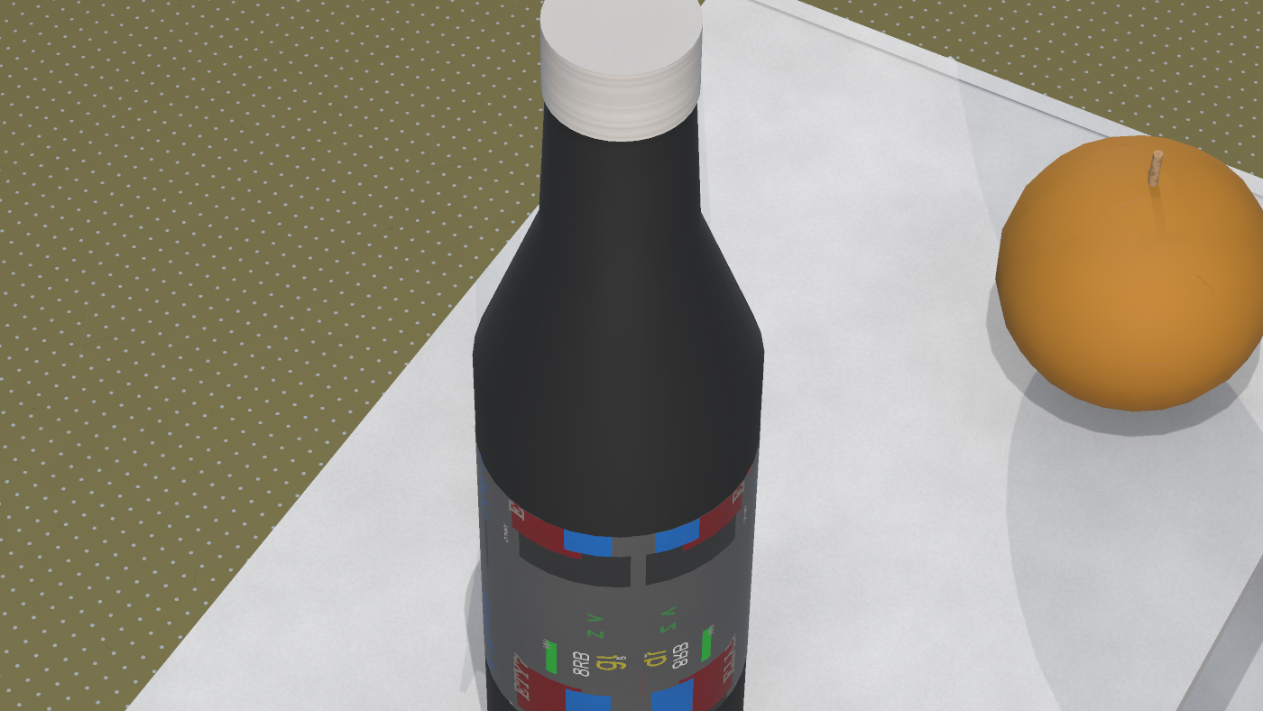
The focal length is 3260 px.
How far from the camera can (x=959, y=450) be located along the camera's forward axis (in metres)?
0.833

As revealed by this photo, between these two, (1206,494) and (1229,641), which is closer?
(1206,494)

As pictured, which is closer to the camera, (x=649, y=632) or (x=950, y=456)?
(x=649, y=632)

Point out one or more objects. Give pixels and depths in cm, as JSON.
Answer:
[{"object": "bottle", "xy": [618, 393], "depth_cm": 64.2}]

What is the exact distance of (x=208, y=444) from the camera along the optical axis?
244.3 centimetres

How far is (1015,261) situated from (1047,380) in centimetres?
3.5

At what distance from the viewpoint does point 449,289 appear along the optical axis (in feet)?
8.364

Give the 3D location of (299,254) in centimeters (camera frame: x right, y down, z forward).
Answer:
(-26.1, -7.9, 257.2)

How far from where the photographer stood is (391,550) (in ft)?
2.658

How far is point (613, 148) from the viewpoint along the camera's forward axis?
1.986 ft

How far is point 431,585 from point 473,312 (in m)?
0.091

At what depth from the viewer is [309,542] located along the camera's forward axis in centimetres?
81.2

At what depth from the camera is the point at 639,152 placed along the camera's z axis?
60.7 cm

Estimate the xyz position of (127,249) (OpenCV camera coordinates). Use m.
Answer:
(-0.398, -0.084, 2.574)

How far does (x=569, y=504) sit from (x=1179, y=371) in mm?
208

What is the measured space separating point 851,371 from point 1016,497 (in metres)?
0.058

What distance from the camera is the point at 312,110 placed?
267.9 centimetres

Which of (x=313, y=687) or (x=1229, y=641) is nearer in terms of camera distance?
(x=313, y=687)
